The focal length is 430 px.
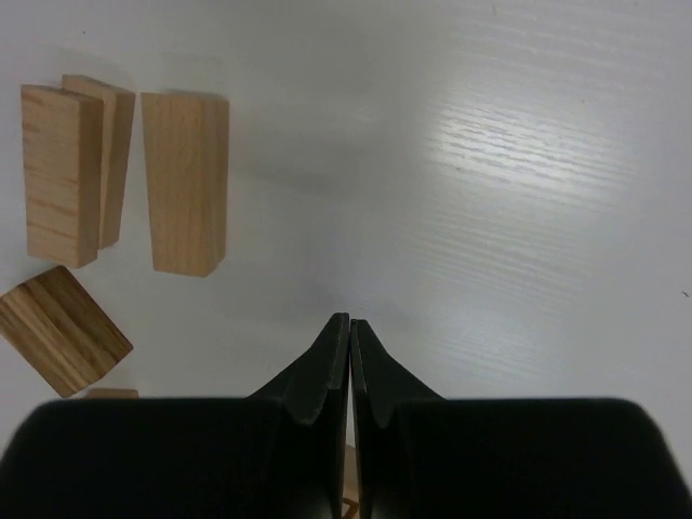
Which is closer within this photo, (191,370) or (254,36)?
(254,36)

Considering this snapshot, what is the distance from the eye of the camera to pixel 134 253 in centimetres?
21.7

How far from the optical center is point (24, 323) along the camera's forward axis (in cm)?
20.4

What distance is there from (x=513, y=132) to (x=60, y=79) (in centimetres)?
20.1

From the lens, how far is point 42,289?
0.679 ft

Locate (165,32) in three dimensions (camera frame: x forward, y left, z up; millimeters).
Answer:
(178, 79, 98)

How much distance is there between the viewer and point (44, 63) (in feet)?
0.61

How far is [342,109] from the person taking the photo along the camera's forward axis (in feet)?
0.60

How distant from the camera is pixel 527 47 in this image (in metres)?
0.17

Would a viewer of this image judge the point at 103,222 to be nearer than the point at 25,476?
No

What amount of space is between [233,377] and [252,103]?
0.479ft

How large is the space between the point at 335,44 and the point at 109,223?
0.13m

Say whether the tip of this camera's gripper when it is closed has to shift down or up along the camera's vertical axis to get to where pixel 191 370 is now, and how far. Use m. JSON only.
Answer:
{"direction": "down", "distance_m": 0.038}

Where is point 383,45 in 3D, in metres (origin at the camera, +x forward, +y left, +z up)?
(0.172, -0.012, 0.089)

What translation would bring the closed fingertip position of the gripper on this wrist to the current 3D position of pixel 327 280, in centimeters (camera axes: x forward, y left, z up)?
(6.2, 1.1, 1.4)

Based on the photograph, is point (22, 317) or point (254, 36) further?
point (22, 317)

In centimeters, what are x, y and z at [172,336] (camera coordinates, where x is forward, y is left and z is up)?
(23.2, 10.0, -4.0)

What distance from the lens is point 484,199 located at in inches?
7.46

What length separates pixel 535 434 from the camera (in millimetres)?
32

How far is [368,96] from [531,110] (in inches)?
2.67

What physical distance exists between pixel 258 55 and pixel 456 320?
5.95 inches

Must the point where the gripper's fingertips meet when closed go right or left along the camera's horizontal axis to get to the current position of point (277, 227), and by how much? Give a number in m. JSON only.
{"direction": "left", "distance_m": 0.034}

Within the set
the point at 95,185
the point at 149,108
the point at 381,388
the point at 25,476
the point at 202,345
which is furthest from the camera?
the point at 202,345

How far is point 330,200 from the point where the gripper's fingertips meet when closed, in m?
0.07

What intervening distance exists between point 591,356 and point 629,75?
13.0 cm

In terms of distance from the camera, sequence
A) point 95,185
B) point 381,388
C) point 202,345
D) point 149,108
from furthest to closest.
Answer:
point 202,345
point 95,185
point 149,108
point 381,388

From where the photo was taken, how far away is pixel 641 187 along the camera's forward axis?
0.594 ft
